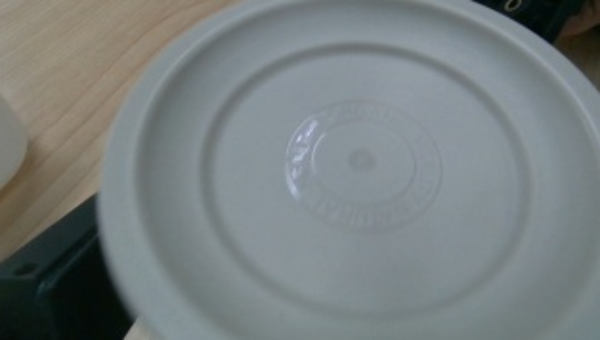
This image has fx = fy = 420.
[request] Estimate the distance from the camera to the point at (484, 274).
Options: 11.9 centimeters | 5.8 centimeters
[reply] 5.8 centimeters
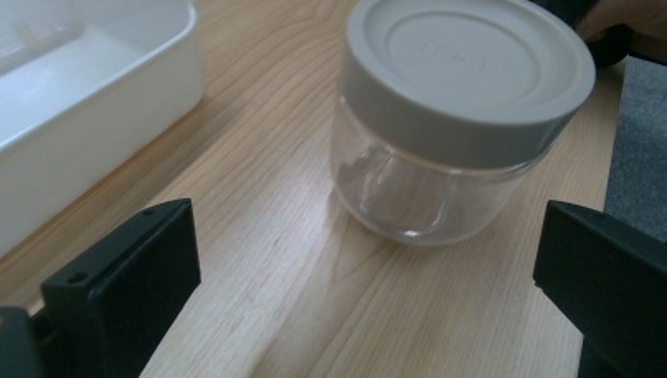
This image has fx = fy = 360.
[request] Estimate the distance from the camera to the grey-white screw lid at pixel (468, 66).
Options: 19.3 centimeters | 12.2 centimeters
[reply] 12.2 centimeters
